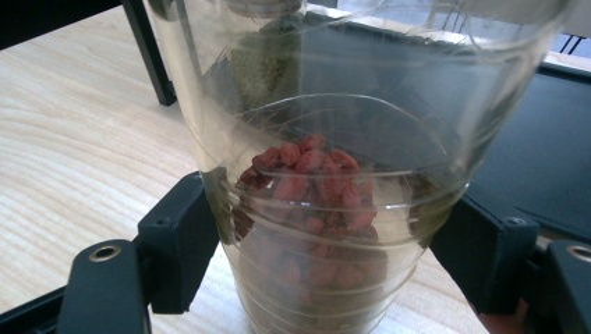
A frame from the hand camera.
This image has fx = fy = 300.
What's the camera depth reading for the spot at pixel (163, 125)? In millimetres, please.
Answer: about 234 mm
Of the spot at pixel (535, 202) and the spot at pixel (561, 248), which one is farther from the camera?
Answer: the spot at pixel (535, 202)
Quick one: depth of the spot at pixel (102, 215)? In millimetres, please.
Answer: about 178 mm
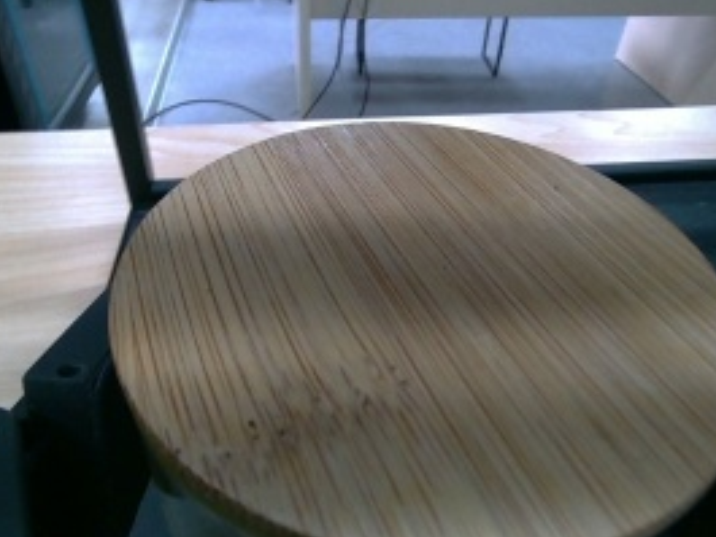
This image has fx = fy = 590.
What's the camera depth reading for the spot at pixel (452, 101)? In millimetres, please.
Answer: about 1808 mm
Of the spot at pixel (544, 71) and the spot at pixel (493, 14), which one is farther from the camera?
Answer: the spot at pixel (544, 71)
Quick one: depth of the spot at pixel (71, 9)? In millimetres, please.
Answer: about 1548 mm
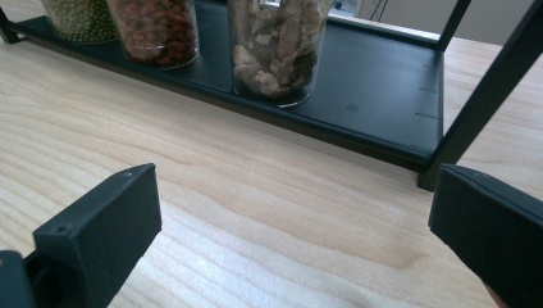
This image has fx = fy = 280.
What's the camera depth reading for the matt black metal rack at (384, 96)? In millimetres, please.
Answer: about 215 mm
Of the spot at pixel (480, 53) and the spot at pixel (222, 291), which one is farther from the camera?
Answer: the spot at pixel (480, 53)
Quick one: depth of the spot at pixel (451, 288)? In millimetres, please.
Answer: about 124 mm
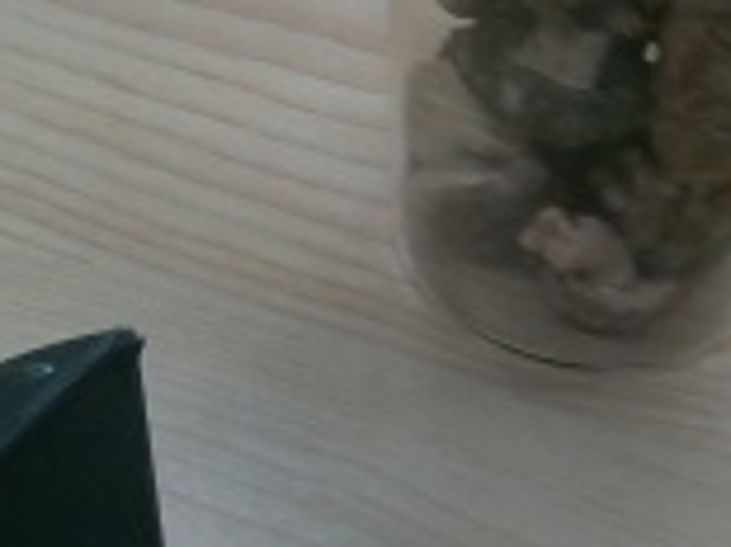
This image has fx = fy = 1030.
What's the camera depth reading for the mushroom jar at (634, 63)? In millimetres, please.
Answer: about 121 mm
Of the spot at pixel (106, 63) and the spot at pixel (681, 228), which one is farther from the camera?
Answer: the spot at pixel (106, 63)
Quick one: depth of the spot at pixel (723, 256)? In millimetres, please.
Answer: about 137 mm
